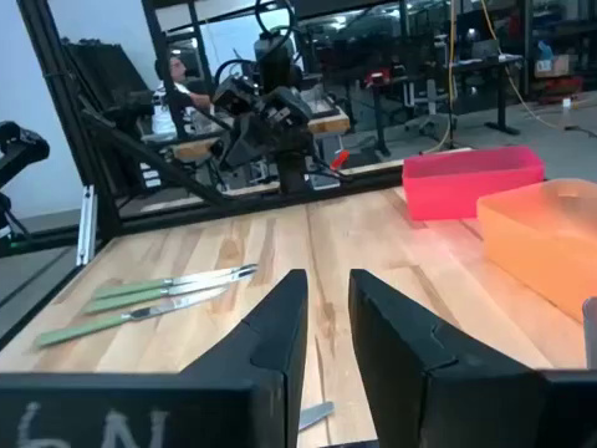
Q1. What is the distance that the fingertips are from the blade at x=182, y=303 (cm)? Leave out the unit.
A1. 41.9

